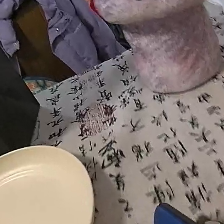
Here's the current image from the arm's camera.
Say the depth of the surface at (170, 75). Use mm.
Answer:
316
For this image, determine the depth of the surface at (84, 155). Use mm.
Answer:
307
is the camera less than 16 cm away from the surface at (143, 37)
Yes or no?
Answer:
no
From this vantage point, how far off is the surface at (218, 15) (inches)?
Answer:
17.6
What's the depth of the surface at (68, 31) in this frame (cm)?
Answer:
93.0
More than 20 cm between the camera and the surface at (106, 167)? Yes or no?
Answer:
yes
